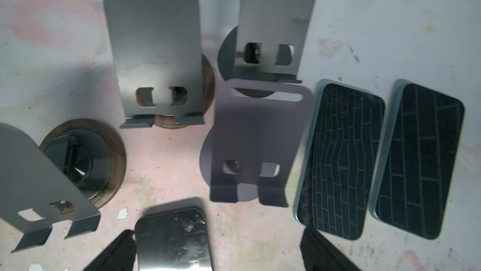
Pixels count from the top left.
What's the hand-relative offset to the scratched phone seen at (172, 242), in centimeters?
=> 4.1 centimeters to the left; 9.2 centimeters down; 6.0 centimeters forward.
